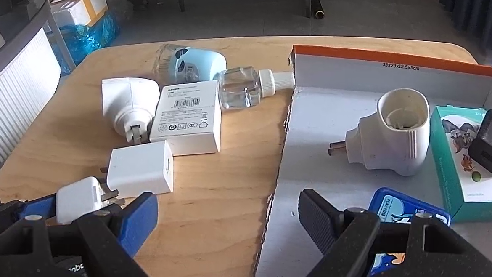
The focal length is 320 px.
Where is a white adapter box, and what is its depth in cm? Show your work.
Position in the image: (187, 119)
Edge pixels: (153, 121), (220, 115)
Span in pixels = √((220 - 153)² + (121 - 115)²) = 67 px
Physical span ≈ 5.9 cm
Distance = focal length · physical span / span in pixels = 320 · 5.9 / 67 = 28.2 cm
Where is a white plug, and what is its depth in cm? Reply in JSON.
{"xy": [82, 197], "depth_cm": 21.1}
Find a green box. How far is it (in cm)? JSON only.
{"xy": [474, 195], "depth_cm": 15.8}
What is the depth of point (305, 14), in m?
1.26
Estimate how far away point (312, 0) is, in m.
1.28
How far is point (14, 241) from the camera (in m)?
0.07
